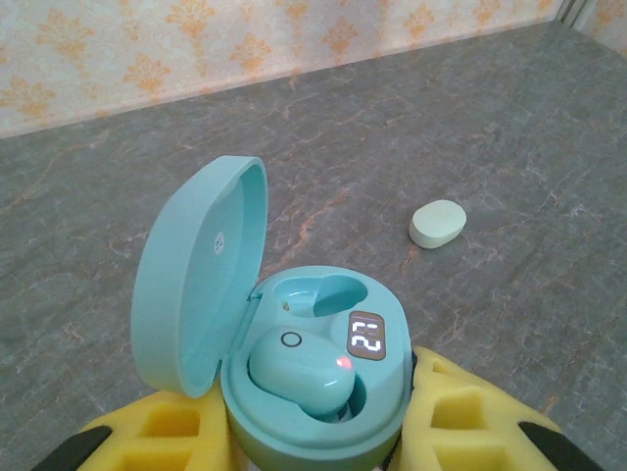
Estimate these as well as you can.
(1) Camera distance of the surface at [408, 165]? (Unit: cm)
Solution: Looks like 46.6 cm.
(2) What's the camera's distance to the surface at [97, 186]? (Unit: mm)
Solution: Looks like 428 mm.
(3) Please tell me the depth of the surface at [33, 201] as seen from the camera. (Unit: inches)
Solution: Around 16.2 in.
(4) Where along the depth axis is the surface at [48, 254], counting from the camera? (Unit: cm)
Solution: 37.3 cm or so.
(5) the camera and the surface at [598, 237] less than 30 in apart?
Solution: Yep.
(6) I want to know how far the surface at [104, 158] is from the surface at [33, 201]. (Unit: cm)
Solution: Roughly 8.8 cm in a straight line.
